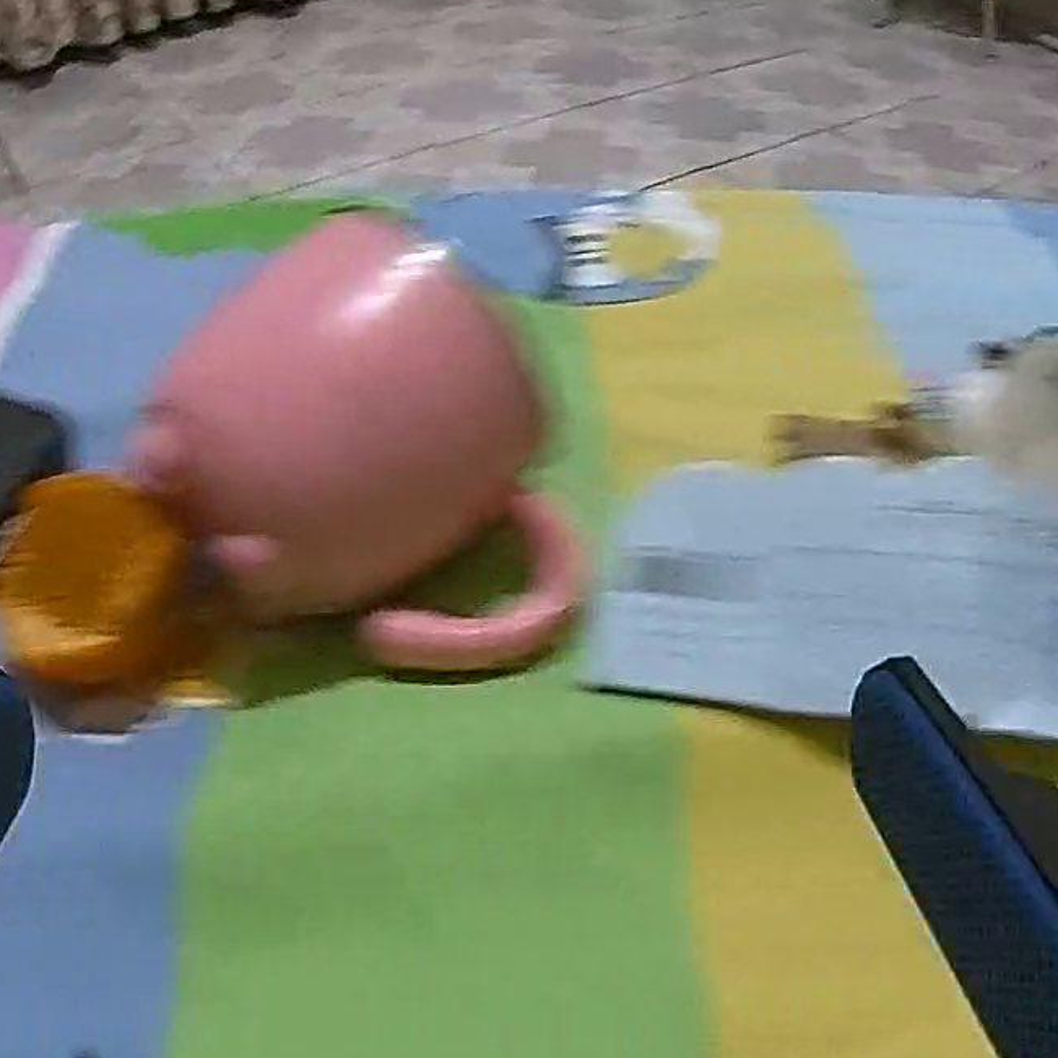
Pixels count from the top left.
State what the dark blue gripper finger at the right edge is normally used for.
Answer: It is used for grasping and holding objects.
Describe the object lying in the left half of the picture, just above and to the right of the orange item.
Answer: It is a glossy, rounded pink object with a curved, tail-like loop.
Width of the object near (356, 434) please.
Answer: 9.9 centimeters
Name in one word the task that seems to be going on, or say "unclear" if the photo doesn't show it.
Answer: Unclear
